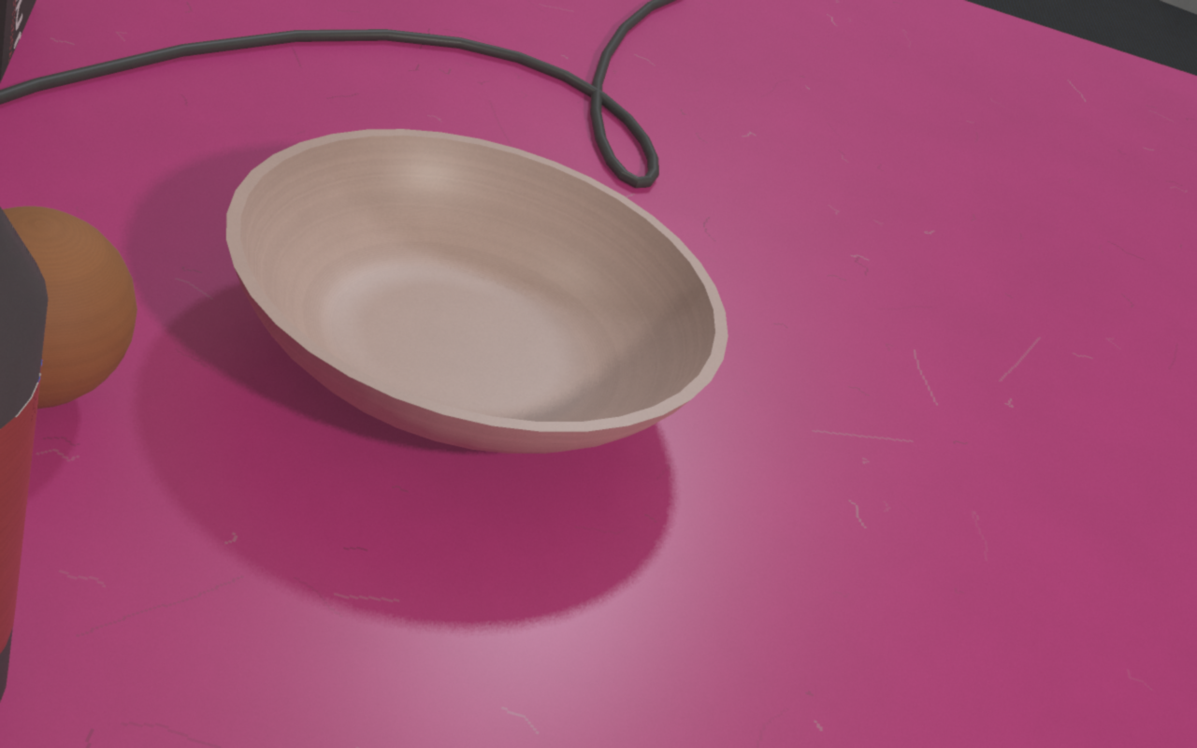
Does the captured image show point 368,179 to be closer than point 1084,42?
Yes

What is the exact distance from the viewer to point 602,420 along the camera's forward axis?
329 mm

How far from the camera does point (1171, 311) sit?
50.5 centimetres

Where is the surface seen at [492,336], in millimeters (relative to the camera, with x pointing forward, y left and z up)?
(382, 25, 9)

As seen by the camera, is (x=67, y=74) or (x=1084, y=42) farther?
(x=1084, y=42)

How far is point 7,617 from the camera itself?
0.252 m

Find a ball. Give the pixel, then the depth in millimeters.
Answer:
(78,302), 303 millimeters

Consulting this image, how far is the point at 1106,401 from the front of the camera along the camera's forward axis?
44.9cm

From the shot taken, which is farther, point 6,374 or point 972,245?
point 972,245

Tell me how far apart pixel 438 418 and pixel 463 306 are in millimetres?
75

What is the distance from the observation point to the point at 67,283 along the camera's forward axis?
0.302m

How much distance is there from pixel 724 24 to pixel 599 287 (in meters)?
0.219

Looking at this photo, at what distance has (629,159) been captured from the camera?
0.483 meters

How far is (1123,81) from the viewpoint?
2.169 ft

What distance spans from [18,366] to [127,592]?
85 mm

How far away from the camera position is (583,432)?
32.5 cm

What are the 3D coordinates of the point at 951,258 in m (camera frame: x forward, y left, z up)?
(0.491, -0.108, 0.035)

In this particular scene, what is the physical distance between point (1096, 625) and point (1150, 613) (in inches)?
0.73
